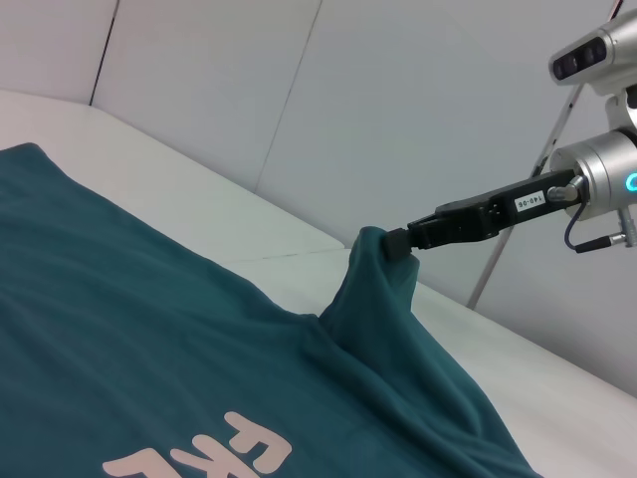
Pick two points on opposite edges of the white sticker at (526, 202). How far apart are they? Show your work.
True span ≈ 2.2 cm
Edges: (516, 206), (544, 197)
Span in the image = √((544 - 516)² + (206 - 197)²) = 29 px
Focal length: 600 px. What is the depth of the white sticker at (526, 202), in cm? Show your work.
Distance from the camera = focal length × true span / span in the image = 600 × 2.2 / 29 = 45.5 cm
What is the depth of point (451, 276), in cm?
83.8
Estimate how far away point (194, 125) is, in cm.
102.9
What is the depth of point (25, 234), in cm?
50.2
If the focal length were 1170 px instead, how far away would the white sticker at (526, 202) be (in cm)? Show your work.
Distance from the camera = focal length × true span / span in the image = 1170 × 2.2 / 29 = 88.8 cm
